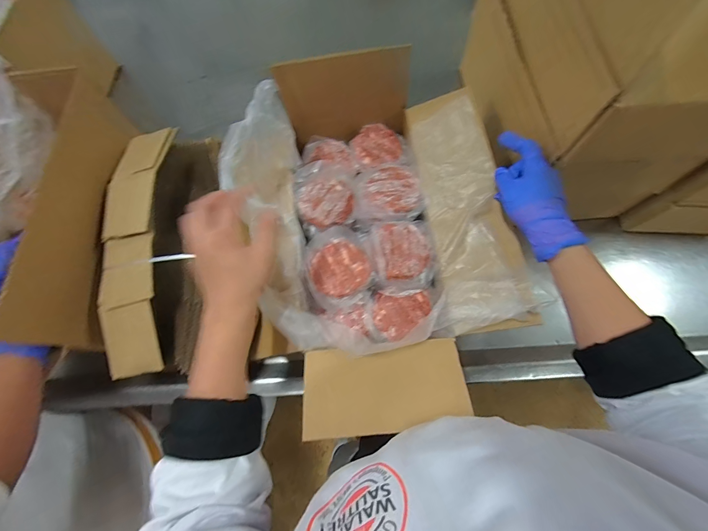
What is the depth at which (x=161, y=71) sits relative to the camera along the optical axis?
113.6 cm

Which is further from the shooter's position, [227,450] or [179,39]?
[179,39]

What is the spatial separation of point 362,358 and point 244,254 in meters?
0.203

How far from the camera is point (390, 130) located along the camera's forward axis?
567mm

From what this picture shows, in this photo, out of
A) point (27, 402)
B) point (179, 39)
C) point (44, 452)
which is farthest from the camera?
point (179, 39)

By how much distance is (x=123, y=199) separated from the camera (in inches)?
17.73

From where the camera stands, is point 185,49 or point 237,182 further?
point 185,49

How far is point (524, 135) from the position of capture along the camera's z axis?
1.418 feet

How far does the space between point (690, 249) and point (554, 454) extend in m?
0.555

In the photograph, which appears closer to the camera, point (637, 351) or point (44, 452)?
point (637, 351)

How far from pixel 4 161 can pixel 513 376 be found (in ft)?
2.843

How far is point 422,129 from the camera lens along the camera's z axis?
507 mm

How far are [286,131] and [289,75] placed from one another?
8.9 cm

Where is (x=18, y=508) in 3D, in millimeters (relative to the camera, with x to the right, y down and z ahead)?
(-401, 291, 363)

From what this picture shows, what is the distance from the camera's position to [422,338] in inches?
16.10

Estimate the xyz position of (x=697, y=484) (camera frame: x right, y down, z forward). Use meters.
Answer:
(0.230, 0.147, 0.204)

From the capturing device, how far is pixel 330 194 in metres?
0.500

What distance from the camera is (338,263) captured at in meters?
0.468

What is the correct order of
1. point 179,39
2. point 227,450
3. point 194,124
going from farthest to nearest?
1. point 194,124
2. point 179,39
3. point 227,450

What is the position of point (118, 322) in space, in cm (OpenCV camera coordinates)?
(-32.9, 8.0, 42.3)

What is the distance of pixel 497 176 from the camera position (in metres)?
0.422

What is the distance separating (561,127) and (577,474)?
1.183ft

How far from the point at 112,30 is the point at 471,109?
1.241m
